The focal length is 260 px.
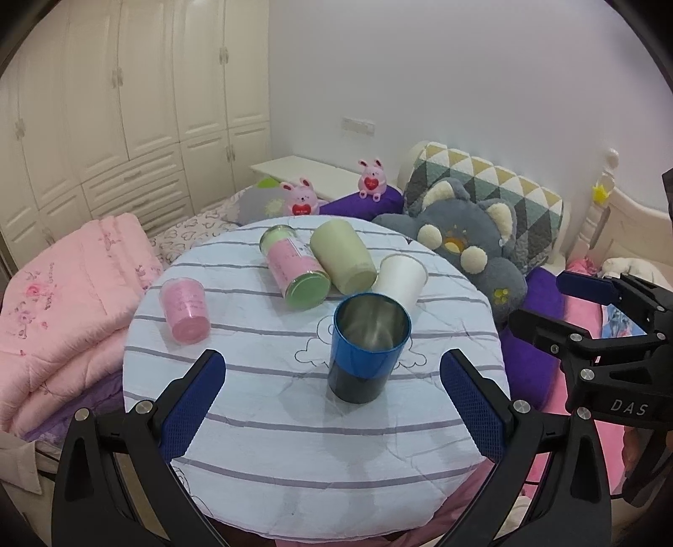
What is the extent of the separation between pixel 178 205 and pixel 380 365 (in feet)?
6.504

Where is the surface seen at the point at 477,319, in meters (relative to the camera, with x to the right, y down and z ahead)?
(0.220, 0.064, 0.343)

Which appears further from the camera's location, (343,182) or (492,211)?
(343,182)

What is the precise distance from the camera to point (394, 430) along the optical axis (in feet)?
0.745

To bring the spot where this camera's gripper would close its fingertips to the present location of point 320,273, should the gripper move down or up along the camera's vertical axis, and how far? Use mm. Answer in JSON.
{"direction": "up", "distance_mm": 40}

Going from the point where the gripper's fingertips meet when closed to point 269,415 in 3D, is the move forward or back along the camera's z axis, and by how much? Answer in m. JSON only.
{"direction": "forward", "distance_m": 0.109}

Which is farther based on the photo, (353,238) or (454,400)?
(353,238)

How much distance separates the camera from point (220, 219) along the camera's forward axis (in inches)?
55.41

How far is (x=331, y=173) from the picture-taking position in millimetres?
1515

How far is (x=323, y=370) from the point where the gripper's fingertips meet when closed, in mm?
172

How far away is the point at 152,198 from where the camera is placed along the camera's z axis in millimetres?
1472

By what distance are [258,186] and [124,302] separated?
1.015m

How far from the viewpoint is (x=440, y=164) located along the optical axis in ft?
3.061

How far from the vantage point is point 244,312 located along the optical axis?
34.8cm

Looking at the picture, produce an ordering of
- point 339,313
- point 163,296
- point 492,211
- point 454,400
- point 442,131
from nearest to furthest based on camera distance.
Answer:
point 454,400 < point 339,313 < point 163,296 < point 492,211 < point 442,131

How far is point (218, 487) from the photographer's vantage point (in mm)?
169

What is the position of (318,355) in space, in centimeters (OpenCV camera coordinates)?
(-1.5, 9.4, 30.2)

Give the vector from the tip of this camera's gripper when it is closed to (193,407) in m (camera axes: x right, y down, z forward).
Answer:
(-0.051, 0.014, -0.053)

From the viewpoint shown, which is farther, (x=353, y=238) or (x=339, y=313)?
(x=353, y=238)

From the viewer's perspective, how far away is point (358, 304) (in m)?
0.230

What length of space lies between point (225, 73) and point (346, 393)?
2.086 m

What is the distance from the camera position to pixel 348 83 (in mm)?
1209

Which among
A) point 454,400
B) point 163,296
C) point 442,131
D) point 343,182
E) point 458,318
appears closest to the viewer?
point 454,400

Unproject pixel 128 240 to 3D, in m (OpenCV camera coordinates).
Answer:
(-0.902, -0.161, 0.890)

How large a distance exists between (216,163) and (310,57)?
1050 millimetres

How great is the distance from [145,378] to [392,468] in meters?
0.307

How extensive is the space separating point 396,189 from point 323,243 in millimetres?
816
